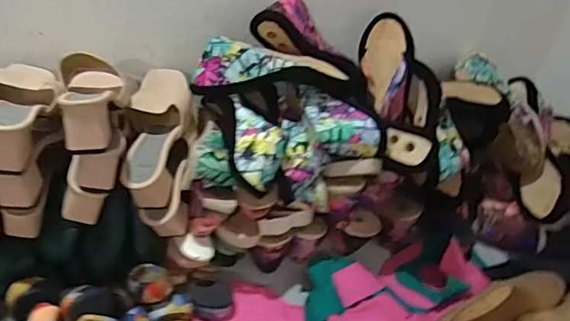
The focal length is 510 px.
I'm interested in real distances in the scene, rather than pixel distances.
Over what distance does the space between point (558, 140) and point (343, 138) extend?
48.4 centimetres

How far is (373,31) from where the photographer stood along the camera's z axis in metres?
0.823

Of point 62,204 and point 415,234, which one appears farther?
point 415,234

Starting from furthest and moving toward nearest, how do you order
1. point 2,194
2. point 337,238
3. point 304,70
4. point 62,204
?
point 337,238
point 304,70
point 62,204
point 2,194

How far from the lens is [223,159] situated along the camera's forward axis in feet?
2.246

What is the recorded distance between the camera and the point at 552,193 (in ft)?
2.772

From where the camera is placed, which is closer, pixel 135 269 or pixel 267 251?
pixel 135 269

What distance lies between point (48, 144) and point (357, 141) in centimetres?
41.1

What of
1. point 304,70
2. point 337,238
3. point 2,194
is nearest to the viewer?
point 2,194

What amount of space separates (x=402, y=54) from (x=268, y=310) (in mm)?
431

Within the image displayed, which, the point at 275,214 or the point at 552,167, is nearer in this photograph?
the point at 275,214

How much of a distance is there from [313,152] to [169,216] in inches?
8.62

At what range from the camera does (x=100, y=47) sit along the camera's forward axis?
2.429ft

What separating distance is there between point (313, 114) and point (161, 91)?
0.224 metres

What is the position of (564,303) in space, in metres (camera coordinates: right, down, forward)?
(0.397, 0.210, 0.789)

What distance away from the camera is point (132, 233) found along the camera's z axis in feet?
2.234

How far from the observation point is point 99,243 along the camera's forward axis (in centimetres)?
67.1

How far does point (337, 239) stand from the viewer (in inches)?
33.88

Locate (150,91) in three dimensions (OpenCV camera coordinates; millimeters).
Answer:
(-205, -104, 747)

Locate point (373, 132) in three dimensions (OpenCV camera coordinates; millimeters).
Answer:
(113, -36, 698)

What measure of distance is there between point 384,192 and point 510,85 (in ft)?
0.943

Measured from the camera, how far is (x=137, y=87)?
79.0cm

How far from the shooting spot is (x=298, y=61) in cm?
74.1
